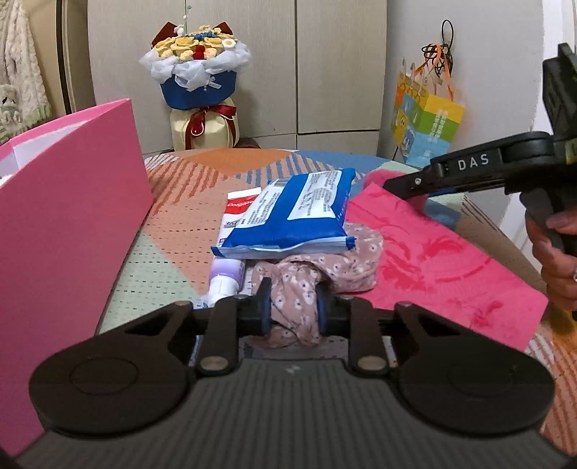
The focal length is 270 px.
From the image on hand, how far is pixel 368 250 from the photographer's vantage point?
153 millimetres

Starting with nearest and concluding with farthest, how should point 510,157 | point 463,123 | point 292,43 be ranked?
point 510,157, point 463,123, point 292,43

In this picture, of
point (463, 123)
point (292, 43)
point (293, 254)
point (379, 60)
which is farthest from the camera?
point (379, 60)

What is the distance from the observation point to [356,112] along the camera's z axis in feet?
3.096

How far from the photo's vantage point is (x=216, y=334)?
7.2 cm

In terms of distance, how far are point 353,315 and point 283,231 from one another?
3.35 inches

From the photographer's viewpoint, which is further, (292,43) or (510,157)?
(292,43)

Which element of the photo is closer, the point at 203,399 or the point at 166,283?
the point at 203,399

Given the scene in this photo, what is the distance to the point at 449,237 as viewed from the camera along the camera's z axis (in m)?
0.170

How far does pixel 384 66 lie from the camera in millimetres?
854

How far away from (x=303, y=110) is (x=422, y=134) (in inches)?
18.24

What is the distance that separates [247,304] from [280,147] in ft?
3.002

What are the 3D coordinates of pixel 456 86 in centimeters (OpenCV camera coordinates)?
(43.8, -36.0, 54.8)

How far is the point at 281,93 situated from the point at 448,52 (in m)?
0.560

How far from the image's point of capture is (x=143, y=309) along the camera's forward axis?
0.516 ft

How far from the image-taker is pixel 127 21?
559 mm

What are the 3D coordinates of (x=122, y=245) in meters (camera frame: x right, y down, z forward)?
(-0.137, 0.018, 0.188)

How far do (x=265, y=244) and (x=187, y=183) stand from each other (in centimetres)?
18.9

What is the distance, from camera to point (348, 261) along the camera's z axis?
144 millimetres

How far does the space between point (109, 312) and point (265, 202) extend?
5.62 inches

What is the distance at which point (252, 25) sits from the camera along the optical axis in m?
0.686

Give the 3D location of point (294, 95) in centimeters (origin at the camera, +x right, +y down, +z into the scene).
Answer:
(1.3, -43.9, 86.2)

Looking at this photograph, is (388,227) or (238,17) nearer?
(388,227)
